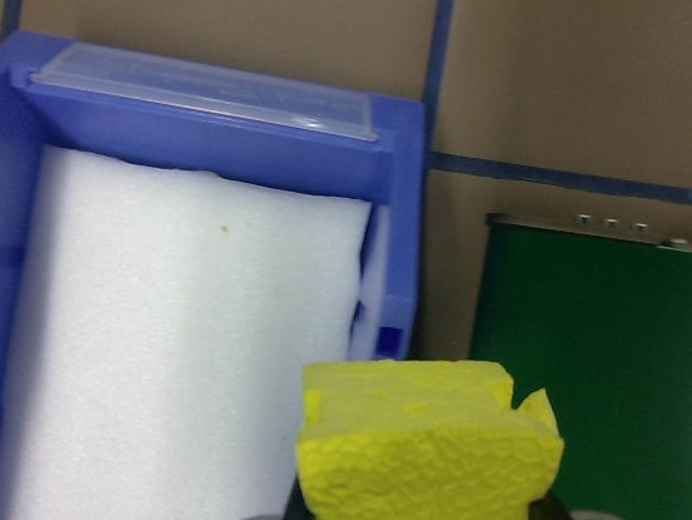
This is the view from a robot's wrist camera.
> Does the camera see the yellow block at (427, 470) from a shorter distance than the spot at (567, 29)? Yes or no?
Yes.
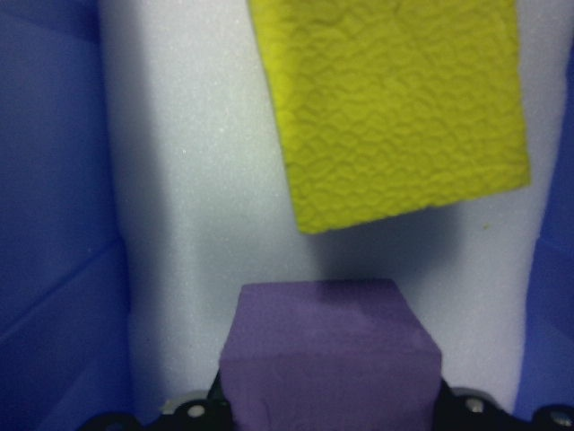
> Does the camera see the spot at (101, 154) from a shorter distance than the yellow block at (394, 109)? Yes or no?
No.
